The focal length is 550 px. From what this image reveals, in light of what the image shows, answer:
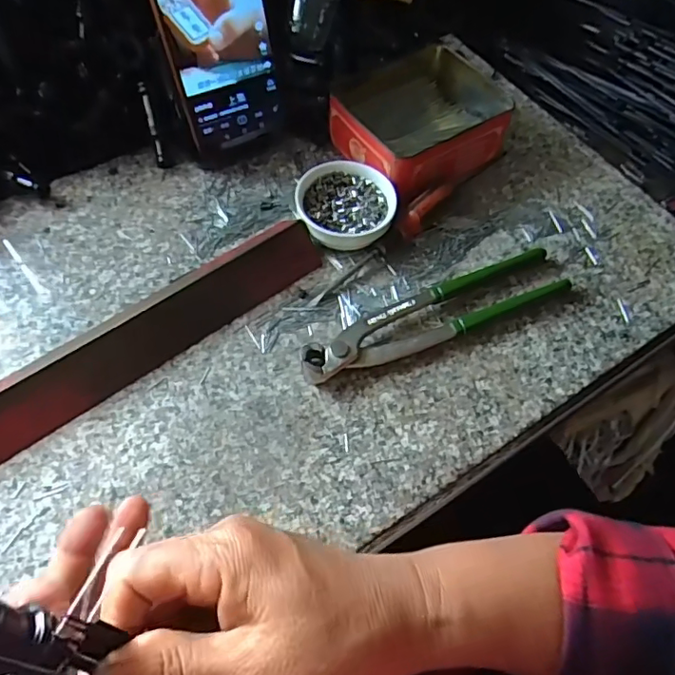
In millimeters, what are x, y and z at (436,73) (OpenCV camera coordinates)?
(87, -231, 479)

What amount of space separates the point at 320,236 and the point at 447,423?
0.518 ft

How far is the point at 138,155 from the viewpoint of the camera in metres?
0.446

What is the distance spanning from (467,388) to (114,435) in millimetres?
221

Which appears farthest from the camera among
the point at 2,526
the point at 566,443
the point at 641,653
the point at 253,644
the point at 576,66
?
the point at 566,443

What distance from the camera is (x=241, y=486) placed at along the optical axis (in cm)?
31.6

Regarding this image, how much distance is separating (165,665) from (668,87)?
1.927 ft

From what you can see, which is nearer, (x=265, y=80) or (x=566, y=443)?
(x=265, y=80)

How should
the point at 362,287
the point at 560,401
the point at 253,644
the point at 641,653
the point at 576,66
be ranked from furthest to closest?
the point at 576,66, the point at 362,287, the point at 560,401, the point at 641,653, the point at 253,644

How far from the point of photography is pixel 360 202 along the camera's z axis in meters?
0.409

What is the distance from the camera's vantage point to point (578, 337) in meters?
0.380

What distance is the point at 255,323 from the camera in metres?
0.371

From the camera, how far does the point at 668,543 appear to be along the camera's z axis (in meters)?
0.252

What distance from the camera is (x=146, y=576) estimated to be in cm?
19.2

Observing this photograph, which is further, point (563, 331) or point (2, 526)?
point (563, 331)

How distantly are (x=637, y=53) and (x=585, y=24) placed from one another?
0.074 metres

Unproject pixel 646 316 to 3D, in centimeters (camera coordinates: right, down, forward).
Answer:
(22.2, -1.5, 39.3)

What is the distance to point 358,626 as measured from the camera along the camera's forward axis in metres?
0.195

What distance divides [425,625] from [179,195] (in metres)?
0.348

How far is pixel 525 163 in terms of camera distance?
467 millimetres

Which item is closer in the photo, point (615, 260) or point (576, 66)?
point (615, 260)

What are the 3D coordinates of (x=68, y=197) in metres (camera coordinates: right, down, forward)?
(-0.207, -0.108, 0.421)

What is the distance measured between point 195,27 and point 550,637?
1.346ft
